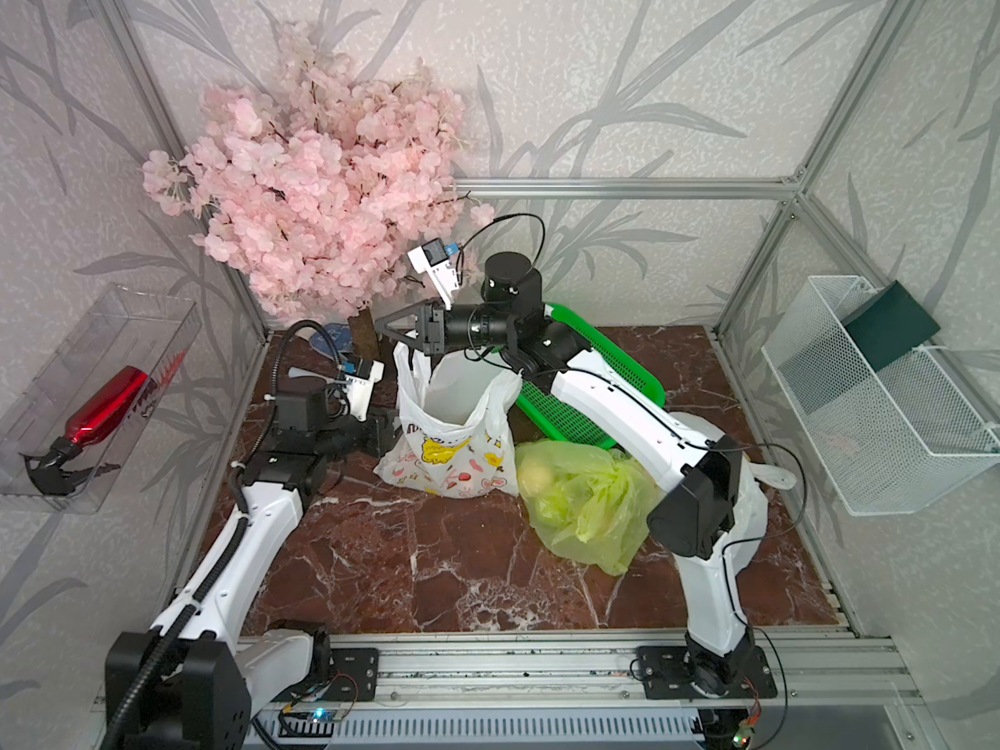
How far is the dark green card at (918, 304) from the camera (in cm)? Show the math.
Real size ≈ 9.5 cm
Edges: (896, 280), (941, 328)
Size in the image = √((941 − 896)² + (328 − 280)²) = 66 px
Focal length ≈ 480 px
Distance from the camera = focal length × real size / size in the image = 480 × 9.5 / 66 = 69.1 cm
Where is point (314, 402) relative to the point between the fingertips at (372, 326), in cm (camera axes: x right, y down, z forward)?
-6.9, 10.2, -3.2
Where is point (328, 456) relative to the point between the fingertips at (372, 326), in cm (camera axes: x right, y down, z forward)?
-6.1, 17.9, 0.6
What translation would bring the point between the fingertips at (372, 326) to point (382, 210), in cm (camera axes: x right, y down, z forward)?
-0.1, -18.4, 7.7
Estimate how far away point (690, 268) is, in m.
1.146
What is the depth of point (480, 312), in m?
0.636
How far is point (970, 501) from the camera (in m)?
0.662
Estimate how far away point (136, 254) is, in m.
0.831
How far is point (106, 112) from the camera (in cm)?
75.6
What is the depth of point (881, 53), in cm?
77.0
